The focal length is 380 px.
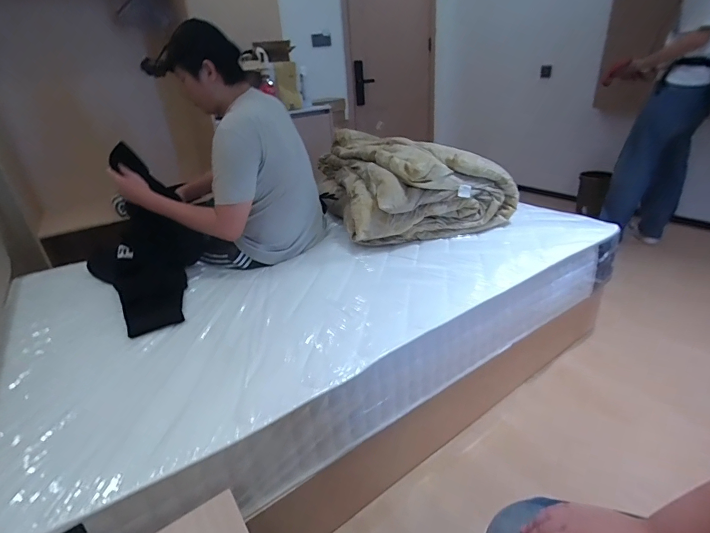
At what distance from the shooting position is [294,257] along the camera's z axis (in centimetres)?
143.4

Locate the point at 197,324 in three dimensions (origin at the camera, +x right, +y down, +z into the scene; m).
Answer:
(-0.425, 0.157, 1.023)

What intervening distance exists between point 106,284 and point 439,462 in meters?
1.230

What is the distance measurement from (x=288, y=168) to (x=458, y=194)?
0.614 metres

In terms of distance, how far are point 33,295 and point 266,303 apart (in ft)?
2.628

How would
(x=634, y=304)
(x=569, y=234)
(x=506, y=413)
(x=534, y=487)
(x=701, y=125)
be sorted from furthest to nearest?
(x=701, y=125), (x=634, y=304), (x=569, y=234), (x=506, y=413), (x=534, y=487)

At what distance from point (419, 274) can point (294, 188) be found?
556 mm

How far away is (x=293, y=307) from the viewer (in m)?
1.101

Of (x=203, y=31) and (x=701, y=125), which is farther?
(x=701, y=125)

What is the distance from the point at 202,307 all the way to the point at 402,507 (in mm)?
816

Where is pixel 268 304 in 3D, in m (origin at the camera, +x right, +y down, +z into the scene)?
(-0.249, 0.108, 1.094)

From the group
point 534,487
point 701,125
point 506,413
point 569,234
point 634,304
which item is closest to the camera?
point 534,487

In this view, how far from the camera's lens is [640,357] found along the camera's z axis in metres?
1.534

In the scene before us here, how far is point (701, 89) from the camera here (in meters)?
1.876

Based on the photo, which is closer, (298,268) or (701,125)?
(298,268)

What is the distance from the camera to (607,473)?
3.694 ft

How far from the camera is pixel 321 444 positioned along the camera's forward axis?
2.908ft

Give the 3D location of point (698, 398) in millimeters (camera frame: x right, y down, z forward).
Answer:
(1226, 470, 1357)

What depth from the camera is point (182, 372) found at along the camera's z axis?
88.5 centimetres

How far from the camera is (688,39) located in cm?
180.4

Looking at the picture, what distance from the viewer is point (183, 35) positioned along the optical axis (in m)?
1.203

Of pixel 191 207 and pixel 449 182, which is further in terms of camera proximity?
pixel 449 182

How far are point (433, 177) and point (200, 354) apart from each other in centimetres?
90.0
